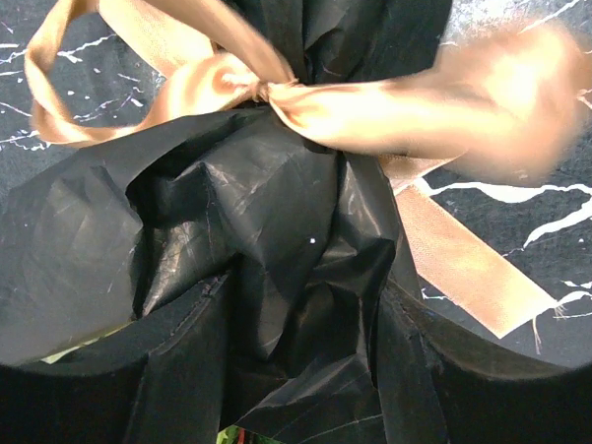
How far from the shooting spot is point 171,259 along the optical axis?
112 millimetres

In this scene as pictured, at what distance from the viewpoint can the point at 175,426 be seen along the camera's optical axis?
0.251 ft

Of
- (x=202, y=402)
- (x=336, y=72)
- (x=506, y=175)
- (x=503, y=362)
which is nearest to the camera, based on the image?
(x=503, y=362)

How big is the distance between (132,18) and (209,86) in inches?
2.46

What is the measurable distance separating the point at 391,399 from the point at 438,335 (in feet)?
0.081

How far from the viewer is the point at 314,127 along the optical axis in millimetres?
107

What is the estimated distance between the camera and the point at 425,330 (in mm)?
88

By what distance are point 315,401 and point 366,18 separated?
0.365 feet

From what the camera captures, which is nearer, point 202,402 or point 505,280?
point 202,402

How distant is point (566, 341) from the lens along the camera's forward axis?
16.9cm

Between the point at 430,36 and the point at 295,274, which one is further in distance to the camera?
the point at 430,36

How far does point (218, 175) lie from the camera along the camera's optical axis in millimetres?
104

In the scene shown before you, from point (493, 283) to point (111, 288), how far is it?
0.454ft

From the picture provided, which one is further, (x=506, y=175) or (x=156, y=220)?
(x=506, y=175)

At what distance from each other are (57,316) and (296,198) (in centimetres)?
7.4

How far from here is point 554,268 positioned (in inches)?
6.39

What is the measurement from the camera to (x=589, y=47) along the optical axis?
0.462ft

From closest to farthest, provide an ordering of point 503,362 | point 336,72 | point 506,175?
point 503,362 < point 336,72 < point 506,175

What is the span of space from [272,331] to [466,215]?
9.1cm

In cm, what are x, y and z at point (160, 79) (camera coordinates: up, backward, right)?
(5.5, -16.4, -5.2)

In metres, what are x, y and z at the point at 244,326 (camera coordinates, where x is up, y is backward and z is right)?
(-0.029, -0.118, -0.014)

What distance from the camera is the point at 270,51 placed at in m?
0.111

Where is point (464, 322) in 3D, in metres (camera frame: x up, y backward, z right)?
(-0.042, -0.174, 0.070)
